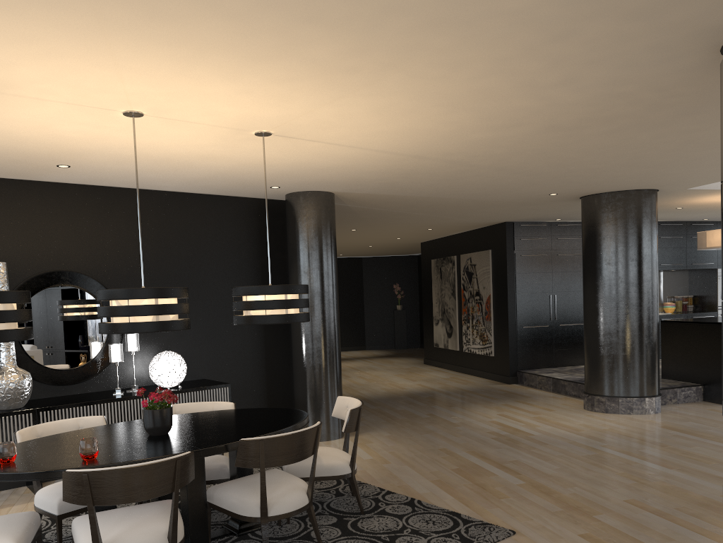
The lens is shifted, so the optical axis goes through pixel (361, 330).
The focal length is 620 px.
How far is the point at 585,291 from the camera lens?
797 centimetres

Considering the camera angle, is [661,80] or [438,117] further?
[438,117]

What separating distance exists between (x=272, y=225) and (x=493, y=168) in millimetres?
2633

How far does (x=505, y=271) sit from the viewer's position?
1051 centimetres

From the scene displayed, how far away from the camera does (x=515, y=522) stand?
4251mm

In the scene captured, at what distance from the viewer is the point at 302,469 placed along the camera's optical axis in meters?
4.35

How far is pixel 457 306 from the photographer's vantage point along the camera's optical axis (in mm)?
12328

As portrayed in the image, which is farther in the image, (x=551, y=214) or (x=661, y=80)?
(x=551, y=214)

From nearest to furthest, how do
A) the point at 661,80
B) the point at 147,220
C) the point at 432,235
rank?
the point at 661,80 < the point at 147,220 < the point at 432,235

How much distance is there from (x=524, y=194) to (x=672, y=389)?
10.8 ft

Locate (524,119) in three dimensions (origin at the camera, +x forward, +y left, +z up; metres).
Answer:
(4.23, -1.11, 1.44)

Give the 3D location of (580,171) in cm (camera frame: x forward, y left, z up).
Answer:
(621, -218, 159)

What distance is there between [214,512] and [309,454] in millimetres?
1304

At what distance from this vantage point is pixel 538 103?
3890mm

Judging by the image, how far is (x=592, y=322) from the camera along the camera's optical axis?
7888 millimetres

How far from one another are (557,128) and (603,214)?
11.6ft

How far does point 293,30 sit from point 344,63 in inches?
17.8

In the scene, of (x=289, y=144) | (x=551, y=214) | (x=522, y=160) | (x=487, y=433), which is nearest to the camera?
(x=289, y=144)

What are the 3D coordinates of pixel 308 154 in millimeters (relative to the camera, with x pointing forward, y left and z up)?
(5023, 430, 1423)

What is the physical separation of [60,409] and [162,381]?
93 centimetres

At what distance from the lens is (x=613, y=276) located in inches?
302

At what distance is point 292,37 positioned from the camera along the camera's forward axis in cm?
277

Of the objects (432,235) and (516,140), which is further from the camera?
(432,235)
